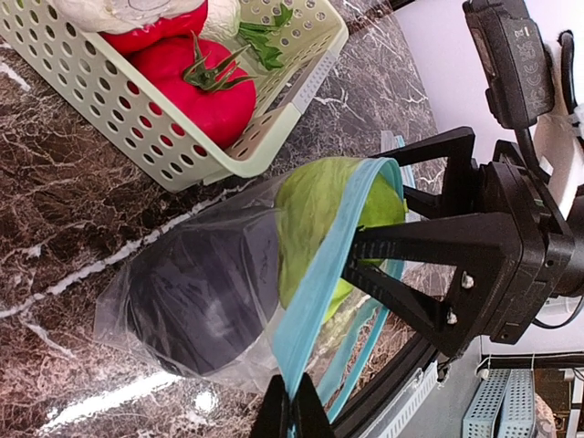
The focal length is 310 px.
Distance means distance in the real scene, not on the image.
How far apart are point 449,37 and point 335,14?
2.017 feet

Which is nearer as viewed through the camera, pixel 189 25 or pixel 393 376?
pixel 189 25

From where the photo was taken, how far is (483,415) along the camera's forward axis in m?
0.529

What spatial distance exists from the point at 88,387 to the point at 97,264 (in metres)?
0.076

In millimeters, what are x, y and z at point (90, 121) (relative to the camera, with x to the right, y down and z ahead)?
(-120, -61, 163)

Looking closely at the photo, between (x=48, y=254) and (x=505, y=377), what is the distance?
98.0 cm

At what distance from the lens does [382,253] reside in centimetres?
11.4

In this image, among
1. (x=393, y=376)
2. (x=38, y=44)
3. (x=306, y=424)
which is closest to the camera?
(x=306, y=424)

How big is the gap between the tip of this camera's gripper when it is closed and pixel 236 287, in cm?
4.5

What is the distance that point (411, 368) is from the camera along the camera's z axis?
395 mm

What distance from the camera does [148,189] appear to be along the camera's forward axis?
0.191 metres

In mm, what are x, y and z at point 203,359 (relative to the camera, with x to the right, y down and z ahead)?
(-33, 56, 114)

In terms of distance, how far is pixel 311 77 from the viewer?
0.190 m

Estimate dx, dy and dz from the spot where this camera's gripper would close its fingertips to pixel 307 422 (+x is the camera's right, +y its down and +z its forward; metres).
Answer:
(0.003, -0.006, -0.028)

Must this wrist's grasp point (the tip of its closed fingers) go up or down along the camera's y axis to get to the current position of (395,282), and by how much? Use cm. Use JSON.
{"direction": "up", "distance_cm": 2.7}

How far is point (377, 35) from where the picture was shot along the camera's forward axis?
0.513 m

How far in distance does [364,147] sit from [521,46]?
30.9 centimetres

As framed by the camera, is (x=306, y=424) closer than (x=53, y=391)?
Yes

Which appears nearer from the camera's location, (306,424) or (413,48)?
(306,424)

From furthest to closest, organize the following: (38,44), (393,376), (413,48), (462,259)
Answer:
(413,48), (393,376), (38,44), (462,259)

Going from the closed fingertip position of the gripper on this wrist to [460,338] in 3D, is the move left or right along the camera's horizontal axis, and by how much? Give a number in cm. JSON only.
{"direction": "right", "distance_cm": 6.8}

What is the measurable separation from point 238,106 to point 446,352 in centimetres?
16.0

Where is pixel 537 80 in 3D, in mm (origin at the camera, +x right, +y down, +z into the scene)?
(95, -52, 82)

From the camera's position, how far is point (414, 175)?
0.485 metres

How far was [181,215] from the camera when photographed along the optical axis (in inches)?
8.09

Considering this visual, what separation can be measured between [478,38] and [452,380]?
626 mm

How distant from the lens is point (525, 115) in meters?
0.094
